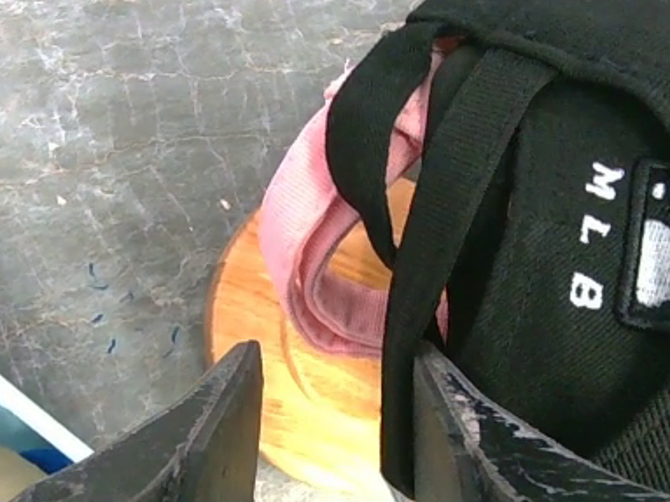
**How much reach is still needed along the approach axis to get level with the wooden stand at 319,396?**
7.1 cm more.

